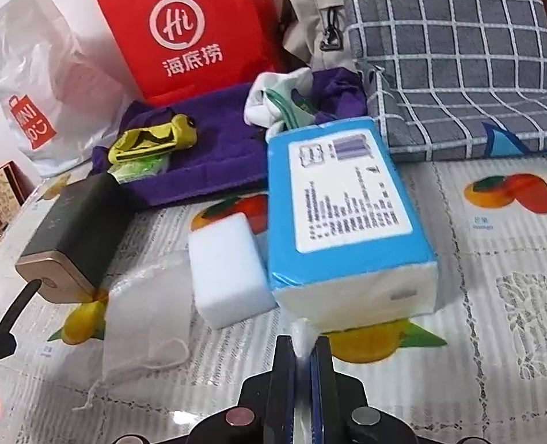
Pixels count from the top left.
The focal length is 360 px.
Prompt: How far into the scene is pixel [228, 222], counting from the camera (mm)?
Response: Approximately 269 mm.

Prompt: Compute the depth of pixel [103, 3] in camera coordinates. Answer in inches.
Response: Approximately 17 in.

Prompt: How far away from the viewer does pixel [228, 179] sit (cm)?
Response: Approximately 33 cm.

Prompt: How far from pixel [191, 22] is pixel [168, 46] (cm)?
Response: Approximately 5 cm.

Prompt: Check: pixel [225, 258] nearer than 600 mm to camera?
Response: Yes.

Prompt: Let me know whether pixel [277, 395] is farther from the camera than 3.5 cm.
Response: Yes.

